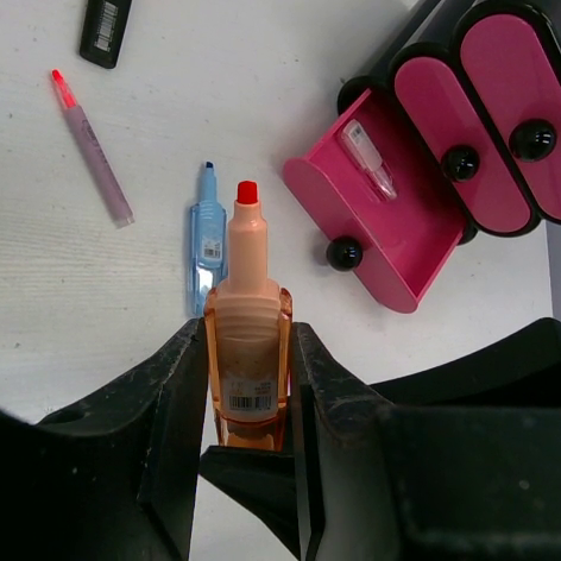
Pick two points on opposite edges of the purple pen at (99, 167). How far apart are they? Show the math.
True size ≈ 10.5 cm
Edges: (53, 70), (127, 224)
Size in pixels = sqrt((127 - 53)^2 + (224 - 70)^2) = 171 px
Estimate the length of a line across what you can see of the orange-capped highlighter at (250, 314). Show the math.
True size ≈ 2.5 cm
Edges: (204, 312), (291, 317)
Size in pixels = sqrt((291 - 204)^2 + (317 - 312)^2) = 87 px
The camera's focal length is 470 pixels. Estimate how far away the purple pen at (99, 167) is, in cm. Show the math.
Distance = focal length * true size / size in pixels = 470 * 10.5 / 171 = 28.9 cm
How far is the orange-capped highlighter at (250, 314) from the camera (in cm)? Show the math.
Distance = focal length * true size / size in pixels = 470 * 2.5 / 87 = 13.5 cm
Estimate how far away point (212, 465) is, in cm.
15.8
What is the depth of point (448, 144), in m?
0.38
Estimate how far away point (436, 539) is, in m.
0.03
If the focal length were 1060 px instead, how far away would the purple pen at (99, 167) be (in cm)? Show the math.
Distance = focal length * true size / size in pixels = 1060 * 10.5 / 171 = 65.1 cm
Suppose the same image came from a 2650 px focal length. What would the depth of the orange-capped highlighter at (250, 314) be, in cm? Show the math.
Distance = focal length * true size / size in pixels = 2650 * 2.5 / 87 = 76.1 cm
